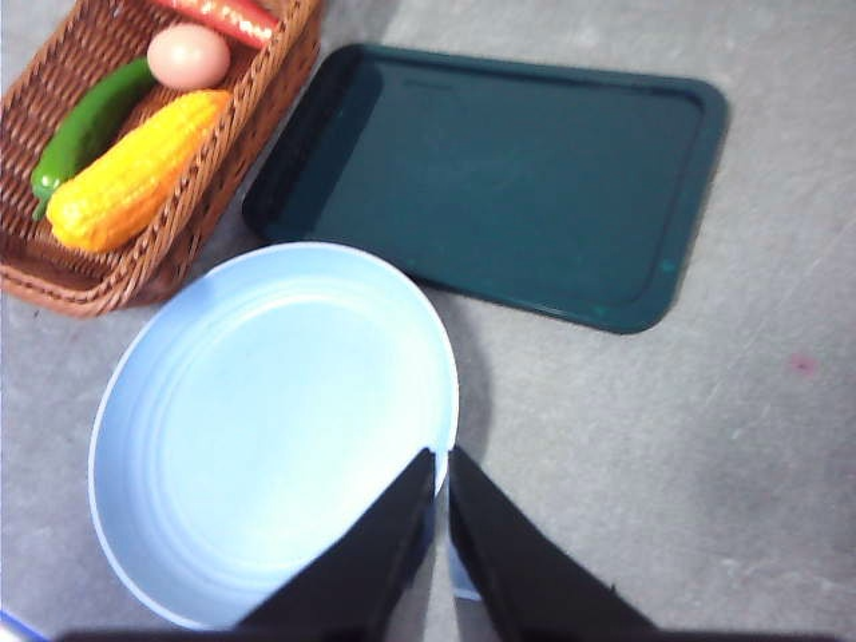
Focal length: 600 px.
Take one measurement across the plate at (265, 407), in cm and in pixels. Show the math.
Real size ≈ 19.4 cm
Opposite edges: (96, 531), (433, 308)
Apparent size = √((433 - 96)² + (531 - 308)²) = 404 px
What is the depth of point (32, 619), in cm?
31.6
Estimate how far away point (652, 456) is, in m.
0.279
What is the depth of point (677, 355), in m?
0.296
